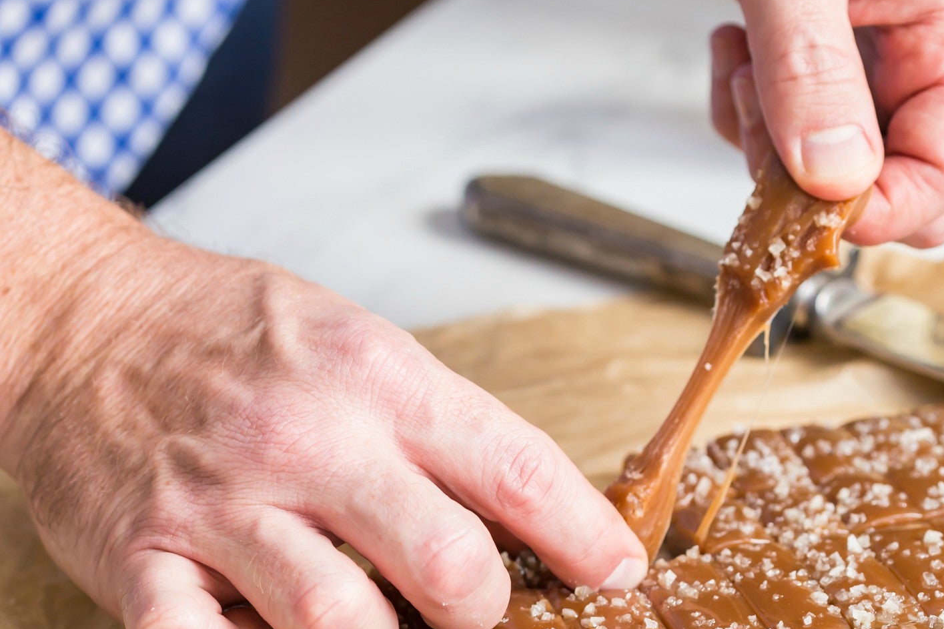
range to the knife handle seen at (591, 233) = 23.7 in
pixel (469, 477) depth (from camera) = 17.3 in
depth reading for pixel (416, 394) = 17.4 in
the sticky caramel thread seen at (740, 314) distance from viewpoint = 18.6 in
farther of pixel (764, 271) and pixel (116, 29) = pixel (116, 29)
d(the knife handle seen at (591, 233), the sticky caramel thread seen at (740, 314)) = 5.4 in
